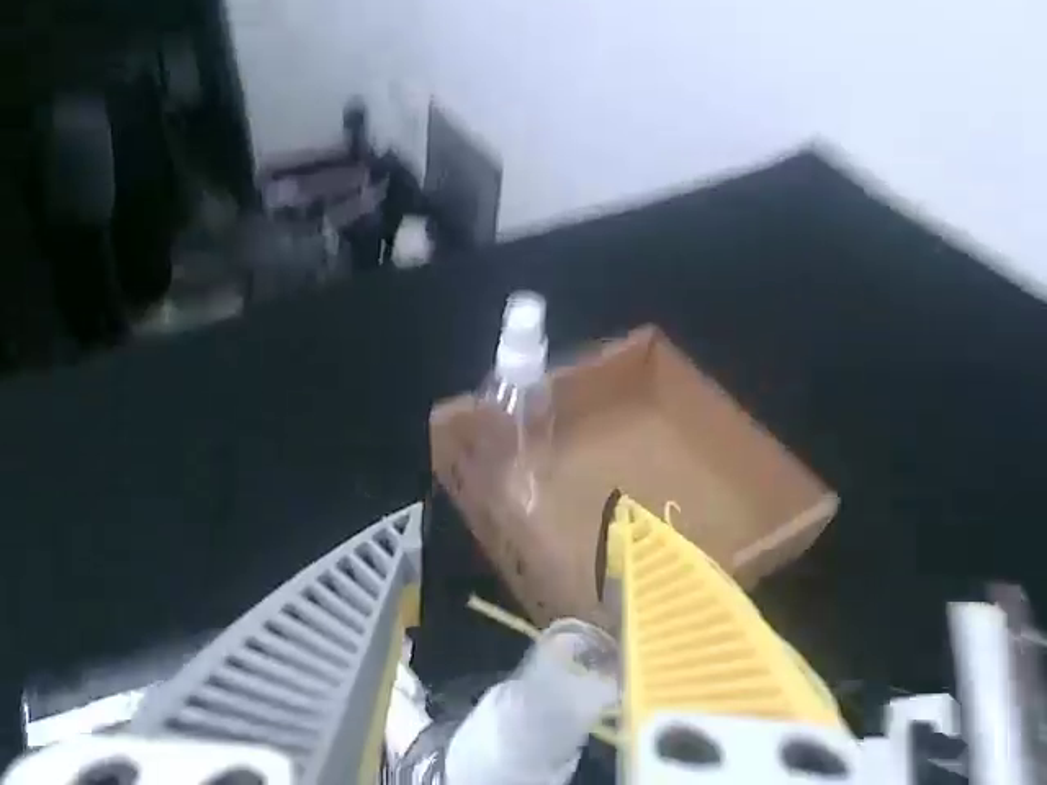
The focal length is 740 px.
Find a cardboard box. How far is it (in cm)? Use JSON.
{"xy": [648, 429], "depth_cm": 47.8}
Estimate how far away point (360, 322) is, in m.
0.527
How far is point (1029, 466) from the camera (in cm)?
48.0
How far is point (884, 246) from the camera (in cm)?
63.8
